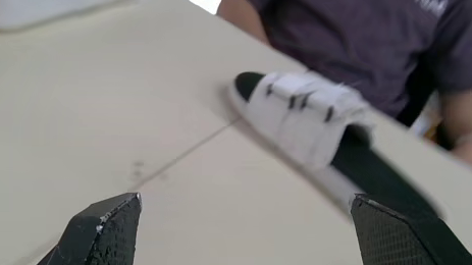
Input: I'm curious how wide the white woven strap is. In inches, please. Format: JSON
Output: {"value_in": 3.9}
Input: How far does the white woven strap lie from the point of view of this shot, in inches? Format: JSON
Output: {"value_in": 15.0}
